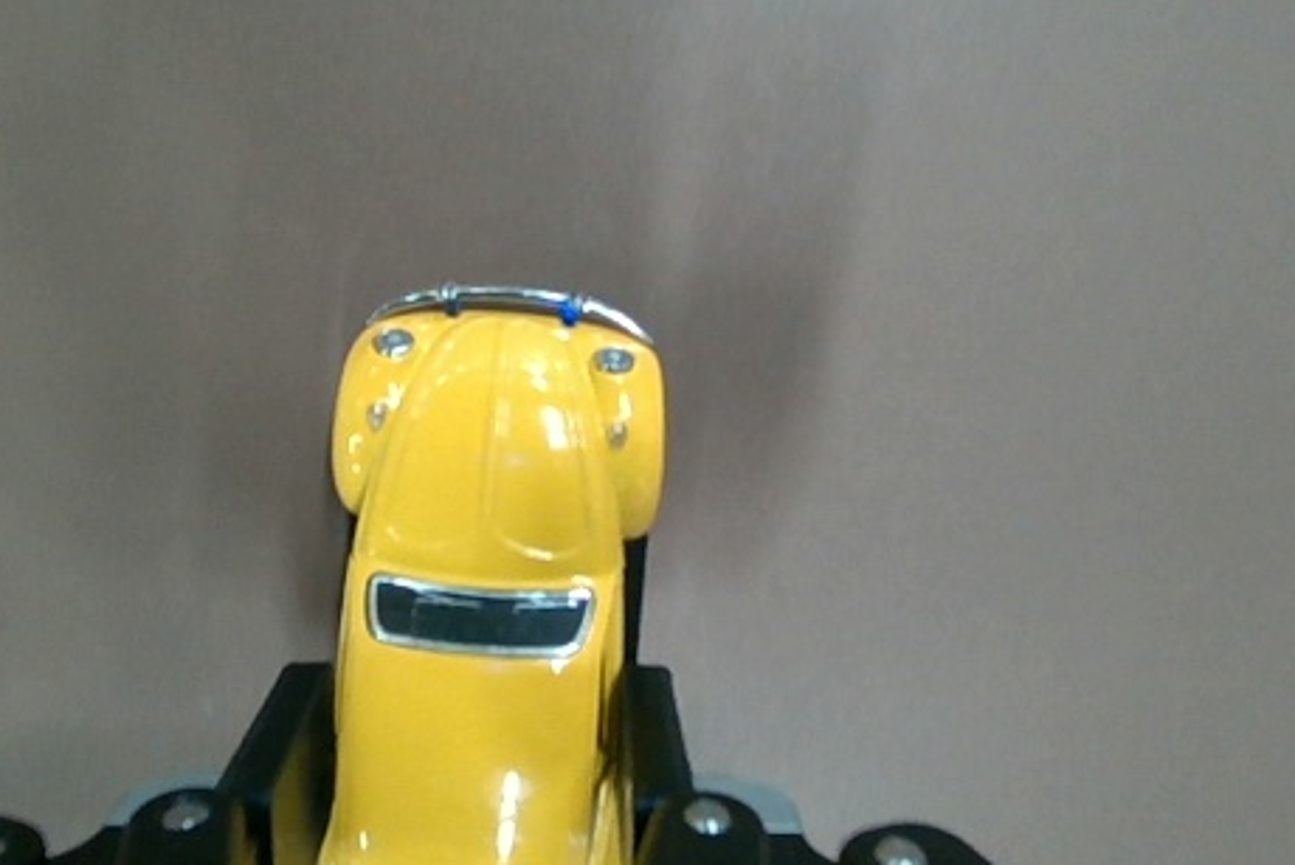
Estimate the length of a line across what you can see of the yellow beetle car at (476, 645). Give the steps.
Real size ≈ 3.7 cm
Edge pixels: (341, 641), (625, 650)
Apparent size = √((625 - 341)² + (650 - 641)²) = 284 px
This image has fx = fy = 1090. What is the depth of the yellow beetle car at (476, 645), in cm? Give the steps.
Distance from the camera = focal length · real size / apparent size = 1090 · 3.7 / 284 = 14.2 cm
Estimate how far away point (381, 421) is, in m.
0.151
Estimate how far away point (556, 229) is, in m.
0.167
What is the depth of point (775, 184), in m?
0.166
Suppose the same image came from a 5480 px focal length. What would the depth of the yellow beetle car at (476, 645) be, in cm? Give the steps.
Distance from the camera = focal length · real size / apparent size = 5480 · 3.7 / 284 = 71.4 cm
